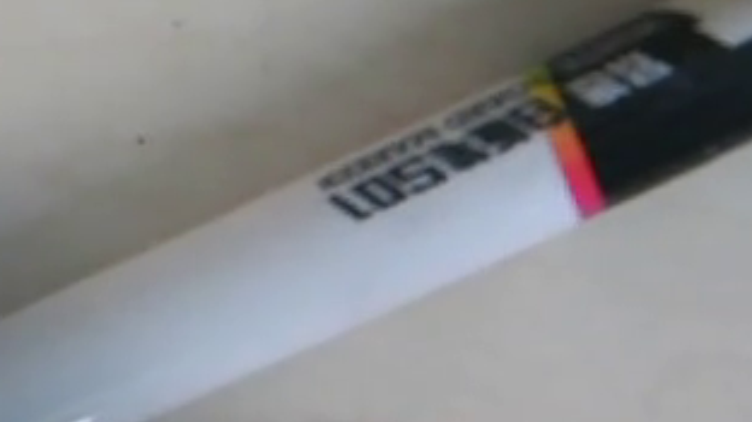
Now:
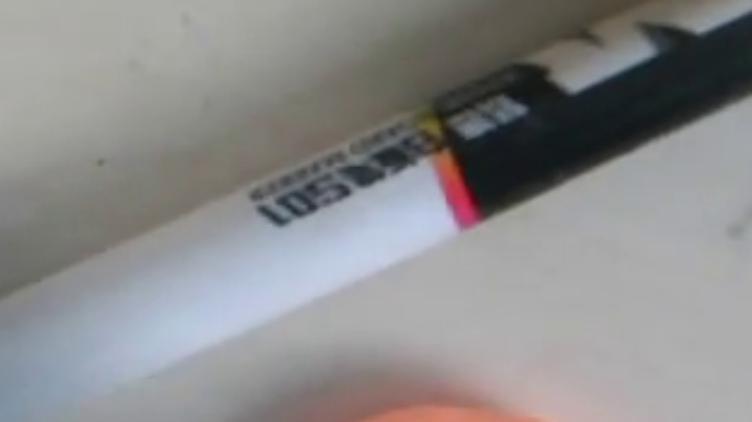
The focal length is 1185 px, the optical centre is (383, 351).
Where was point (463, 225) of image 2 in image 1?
[585, 214]
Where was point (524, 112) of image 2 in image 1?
[667, 72]
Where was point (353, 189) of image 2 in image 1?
[448, 173]
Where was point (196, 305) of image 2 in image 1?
[255, 316]
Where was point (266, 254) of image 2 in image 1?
[338, 254]
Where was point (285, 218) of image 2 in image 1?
[364, 210]
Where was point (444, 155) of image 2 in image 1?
[564, 128]
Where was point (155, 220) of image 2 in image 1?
[205, 211]
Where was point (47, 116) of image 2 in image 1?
[75, 87]
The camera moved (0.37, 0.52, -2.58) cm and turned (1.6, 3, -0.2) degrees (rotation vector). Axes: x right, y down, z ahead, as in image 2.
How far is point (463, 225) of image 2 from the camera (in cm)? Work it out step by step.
Match in image 1: (585, 214)
Lens distortion: small
Without the rotation = (585, 214) rotated by (-1.6, -3, 0.2) degrees = (522, 249)
Shift in x = 522 - 463 = 59 px
Pixels from centre = 522 - 383 = 139 px
Depth = (focal length * move right - pixels from centre * move ahead) / shift = (1185 * 0.37 - 139 * (-2.58)) / 59 = (438.45 - (-358.62)) / 59 = 797.07 / 59 = 13.5 cm
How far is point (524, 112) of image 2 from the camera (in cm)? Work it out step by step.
Match in image 1: (667, 72)
Lens distortion: small
Without the rotation = (667, 72) rotated by (-1.6, -3, 0.2) degrees = (602, 110)
Shift in x = 602 - 524 = 78 px
Pixels from centre = 602 - 383 = 219 px
Depth = (focal length * move right - pixels from centre * move ahead) / shift = (1185 * 0.37 - 219 * (-2.58)) / 78 = (438.45 - (-565.02)) / 78 = 1003.47 / 78 = 12.9 cm
